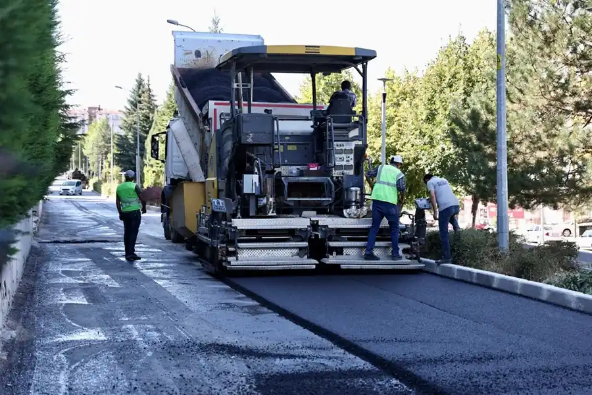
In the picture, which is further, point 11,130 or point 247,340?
point 247,340

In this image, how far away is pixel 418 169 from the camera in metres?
35.1

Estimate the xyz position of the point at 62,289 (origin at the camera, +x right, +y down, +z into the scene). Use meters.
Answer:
(-2.87, 1.13, 9.30)

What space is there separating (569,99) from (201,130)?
853 cm

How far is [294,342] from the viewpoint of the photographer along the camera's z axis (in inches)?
242

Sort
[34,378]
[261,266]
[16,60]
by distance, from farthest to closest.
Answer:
[261,266]
[34,378]
[16,60]

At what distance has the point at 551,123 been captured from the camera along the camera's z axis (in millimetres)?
16969

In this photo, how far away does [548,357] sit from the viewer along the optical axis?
5617 mm

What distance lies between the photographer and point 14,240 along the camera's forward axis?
9.67ft

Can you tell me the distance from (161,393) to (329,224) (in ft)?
19.3

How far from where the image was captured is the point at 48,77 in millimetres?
9531

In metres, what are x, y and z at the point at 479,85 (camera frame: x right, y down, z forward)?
(5.92, -3.61, 24.39)

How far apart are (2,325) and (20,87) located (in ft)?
13.3

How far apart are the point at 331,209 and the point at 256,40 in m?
5.55

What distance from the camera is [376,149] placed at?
121ft

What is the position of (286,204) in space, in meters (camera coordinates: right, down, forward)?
(-0.14, 0.10, 10.91)

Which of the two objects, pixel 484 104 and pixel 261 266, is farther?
pixel 484 104

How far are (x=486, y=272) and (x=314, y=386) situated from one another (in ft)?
16.8

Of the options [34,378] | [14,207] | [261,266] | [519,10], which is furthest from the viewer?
[519,10]

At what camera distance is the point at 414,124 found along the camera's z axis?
34531 mm

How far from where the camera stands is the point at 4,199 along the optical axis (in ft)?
10.2

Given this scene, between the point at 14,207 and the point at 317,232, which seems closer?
the point at 14,207

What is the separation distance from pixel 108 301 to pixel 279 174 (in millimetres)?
3476
